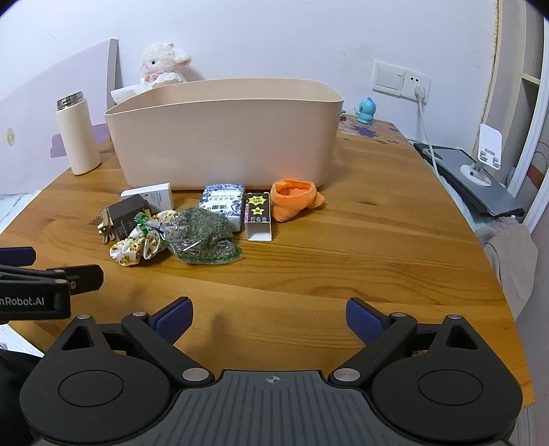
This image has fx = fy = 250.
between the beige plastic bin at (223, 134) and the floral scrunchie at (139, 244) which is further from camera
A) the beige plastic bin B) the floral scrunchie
A

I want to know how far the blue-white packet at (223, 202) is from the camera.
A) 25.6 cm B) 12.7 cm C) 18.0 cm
A

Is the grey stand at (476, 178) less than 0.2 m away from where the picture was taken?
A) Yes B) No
B

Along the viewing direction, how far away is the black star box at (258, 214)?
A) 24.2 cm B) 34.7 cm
A

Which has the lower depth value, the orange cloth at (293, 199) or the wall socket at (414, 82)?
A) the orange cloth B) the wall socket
A

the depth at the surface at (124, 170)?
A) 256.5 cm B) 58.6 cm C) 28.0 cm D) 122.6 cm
C

